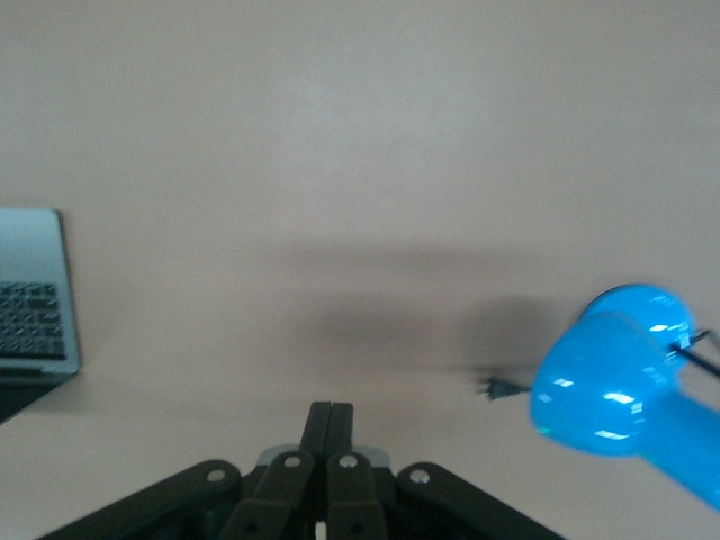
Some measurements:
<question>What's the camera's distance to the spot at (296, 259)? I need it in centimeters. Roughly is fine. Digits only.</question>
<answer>52</answer>
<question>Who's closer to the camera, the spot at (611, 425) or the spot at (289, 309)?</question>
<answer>spot at (611, 425)</answer>
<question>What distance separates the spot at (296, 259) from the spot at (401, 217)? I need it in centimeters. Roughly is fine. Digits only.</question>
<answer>13</answer>
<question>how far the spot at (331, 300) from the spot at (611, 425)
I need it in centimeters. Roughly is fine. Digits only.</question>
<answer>33</answer>
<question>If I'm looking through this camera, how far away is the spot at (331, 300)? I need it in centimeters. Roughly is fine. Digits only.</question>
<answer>53</answer>
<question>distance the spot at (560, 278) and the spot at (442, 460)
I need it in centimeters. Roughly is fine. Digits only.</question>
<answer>28</answer>
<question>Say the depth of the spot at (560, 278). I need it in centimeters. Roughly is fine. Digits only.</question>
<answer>52</answer>
